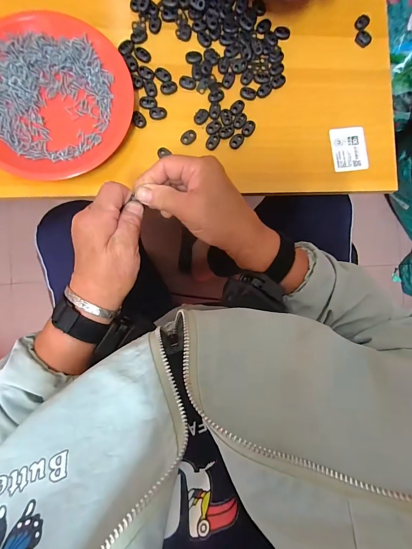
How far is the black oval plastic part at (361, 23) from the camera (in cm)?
39.6
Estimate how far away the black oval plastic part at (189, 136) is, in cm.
36.9
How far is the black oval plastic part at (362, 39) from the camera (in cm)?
39.7
